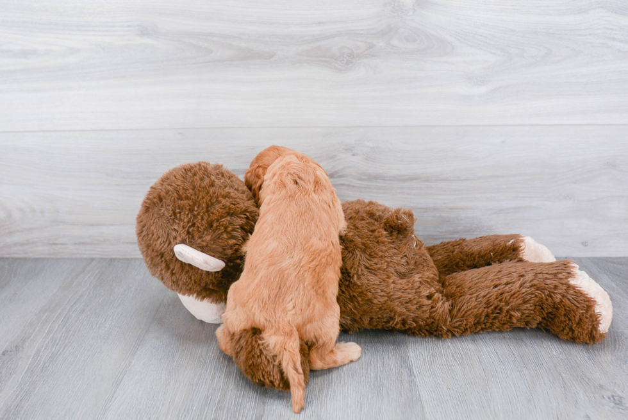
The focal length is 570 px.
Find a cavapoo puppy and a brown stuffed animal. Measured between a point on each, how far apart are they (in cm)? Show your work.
Cavapoo puppy: at (291, 269), depth ≈ 63.3 cm
Brown stuffed animal: at (367, 271), depth ≈ 71.3 cm
Gap in the image plane ≈ 9.3 cm
Depth gap = 71.3 - 63.3 = 8.0 cm
Total distance = √(gap in the image plane² + depth gap²) = √(9.3² + 8.0²) = 12.3 cm
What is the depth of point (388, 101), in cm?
81.9
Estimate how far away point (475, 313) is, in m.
0.704
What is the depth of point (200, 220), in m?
0.661
